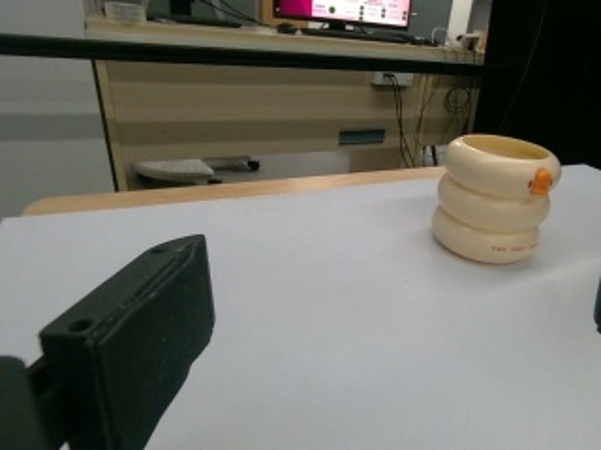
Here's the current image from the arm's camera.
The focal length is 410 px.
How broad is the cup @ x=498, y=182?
about 3.8 inches
